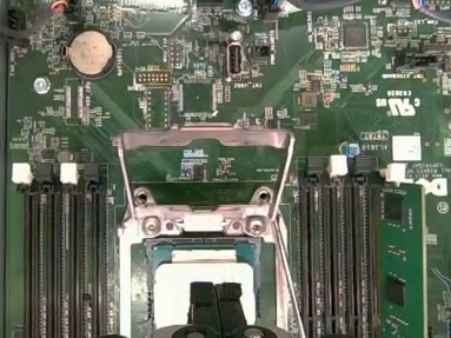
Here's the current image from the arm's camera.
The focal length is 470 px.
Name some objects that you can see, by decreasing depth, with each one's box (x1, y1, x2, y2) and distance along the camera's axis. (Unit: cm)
- black RAM slot: [319, 179, 337, 333], 21.0 cm
- black RAM slot: [330, 179, 347, 334], 20.9 cm
- black RAM slot: [344, 179, 362, 337], 20.9 cm

